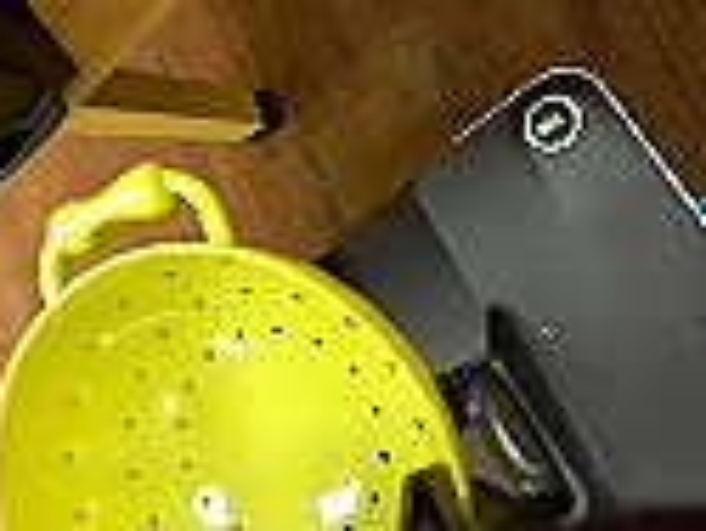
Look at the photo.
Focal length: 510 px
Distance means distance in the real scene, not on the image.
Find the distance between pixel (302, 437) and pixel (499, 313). 43.7 centimetres
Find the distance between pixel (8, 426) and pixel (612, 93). 52.5 centimetres
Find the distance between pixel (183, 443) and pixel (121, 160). 143.7 centimetres
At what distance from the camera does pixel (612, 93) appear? 48.1 centimetres
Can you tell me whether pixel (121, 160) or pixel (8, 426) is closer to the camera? pixel (8, 426)
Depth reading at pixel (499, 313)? 56.3 centimetres
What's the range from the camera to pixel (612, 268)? 48.7 centimetres
